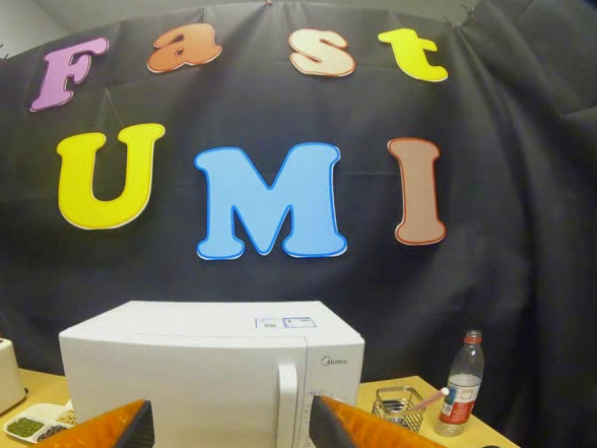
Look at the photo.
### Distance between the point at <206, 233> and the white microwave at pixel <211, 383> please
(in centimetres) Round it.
Straight line: 47 cm.

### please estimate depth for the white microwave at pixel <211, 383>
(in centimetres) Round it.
It's about 34 cm away.

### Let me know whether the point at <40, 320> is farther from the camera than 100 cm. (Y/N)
N

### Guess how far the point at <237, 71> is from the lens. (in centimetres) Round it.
82 cm or so.

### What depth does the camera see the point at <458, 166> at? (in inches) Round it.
Roughly 32 in.

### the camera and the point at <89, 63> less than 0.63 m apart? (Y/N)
N

